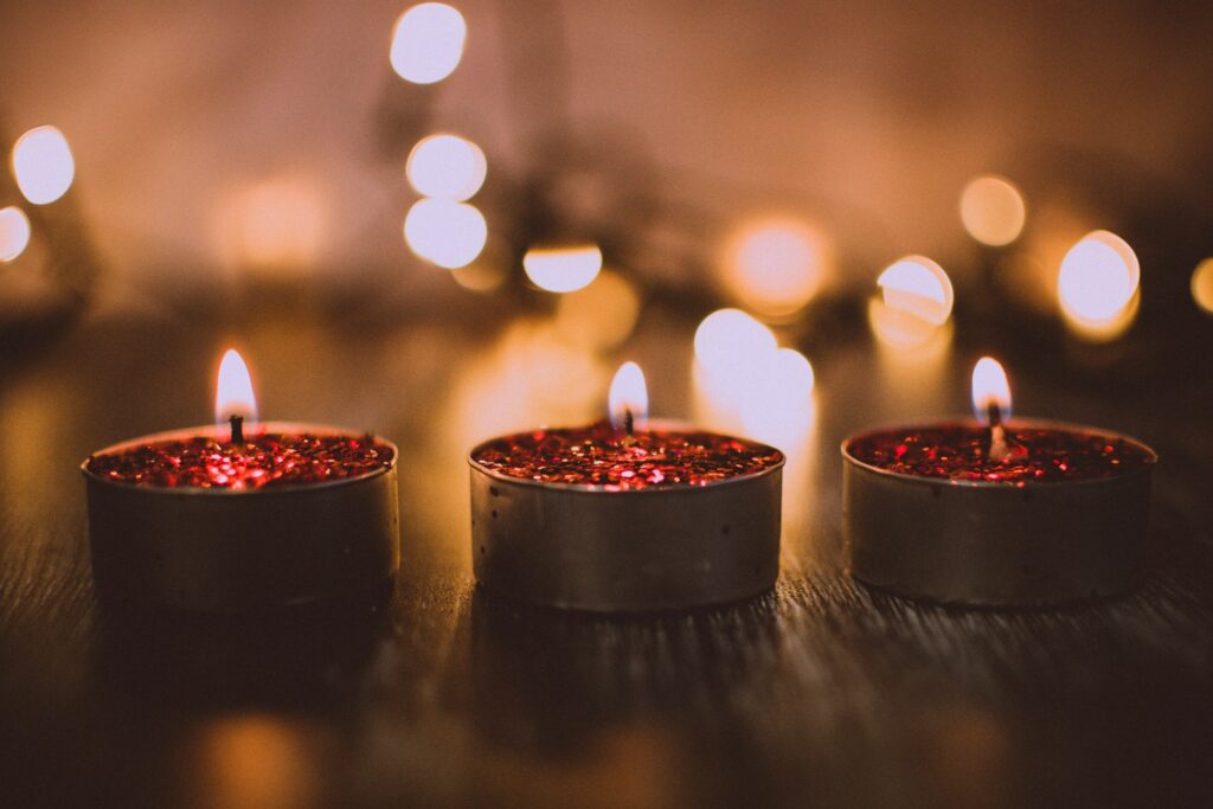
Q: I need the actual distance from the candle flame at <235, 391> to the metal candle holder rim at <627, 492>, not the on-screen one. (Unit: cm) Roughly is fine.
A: 6 centimeters
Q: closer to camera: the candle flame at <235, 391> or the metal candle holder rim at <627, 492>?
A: the metal candle holder rim
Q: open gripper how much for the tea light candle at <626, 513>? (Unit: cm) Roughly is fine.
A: 4 centimeters
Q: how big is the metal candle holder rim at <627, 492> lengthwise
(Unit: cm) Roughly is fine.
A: 4 centimeters
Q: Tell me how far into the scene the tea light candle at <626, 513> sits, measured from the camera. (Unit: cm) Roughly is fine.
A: 21 centimeters
